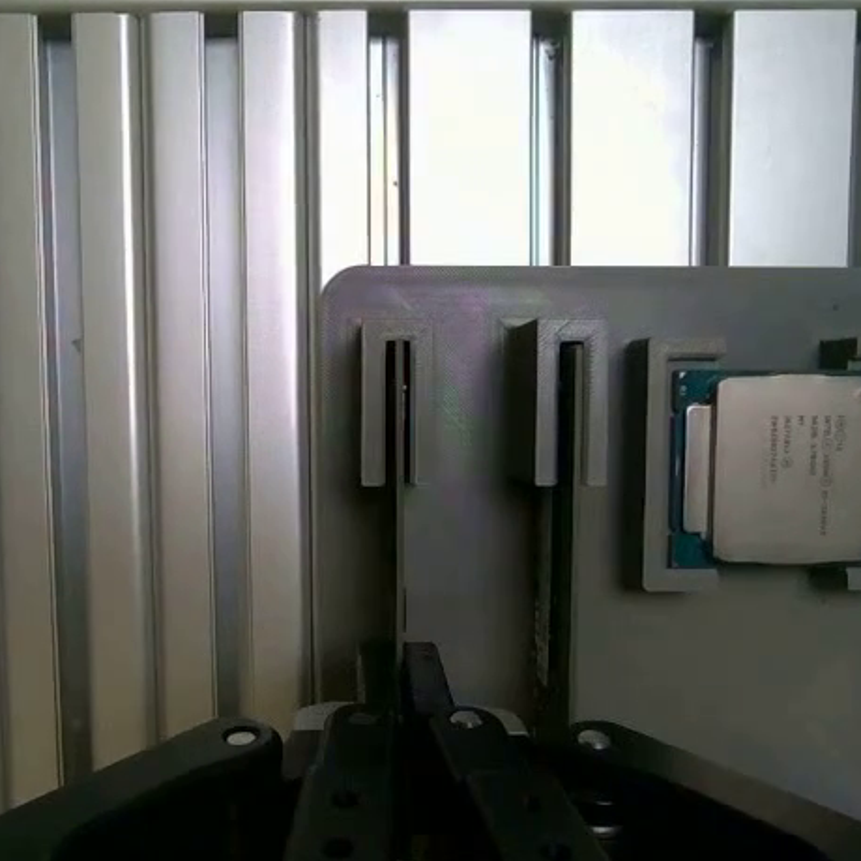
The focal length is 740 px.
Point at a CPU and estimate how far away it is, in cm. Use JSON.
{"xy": [788, 465], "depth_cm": 16.3}
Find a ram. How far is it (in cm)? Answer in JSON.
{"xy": [397, 556], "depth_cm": 17.3}
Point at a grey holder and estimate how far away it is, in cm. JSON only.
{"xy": [751, 729], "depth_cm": 18.1}
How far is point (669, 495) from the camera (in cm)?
16.7
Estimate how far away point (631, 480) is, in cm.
17.4
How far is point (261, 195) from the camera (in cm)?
18.2
